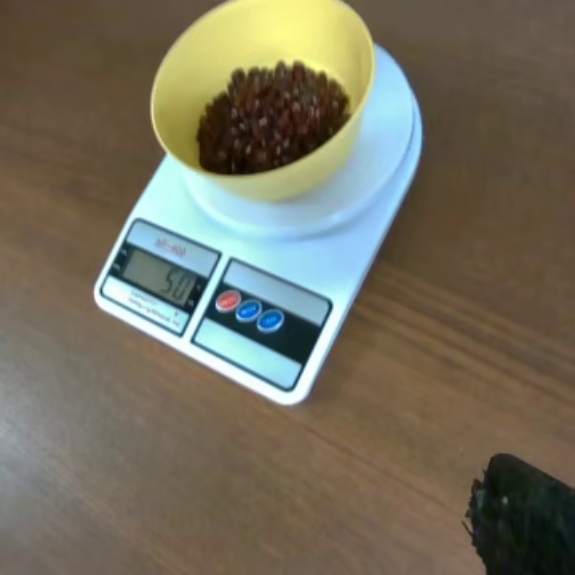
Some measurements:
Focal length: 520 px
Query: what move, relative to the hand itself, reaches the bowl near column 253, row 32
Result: 8 mm right, 81 mm up and 265 mm forward from the fingertips.
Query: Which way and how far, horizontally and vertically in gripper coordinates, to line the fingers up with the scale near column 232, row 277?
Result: To center the scale near column 232, row 277 on the tool axis, the gripper moves 4 mm left and 50 mm down.
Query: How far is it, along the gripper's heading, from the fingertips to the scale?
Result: Roughly 208 mm ahead of the tips.
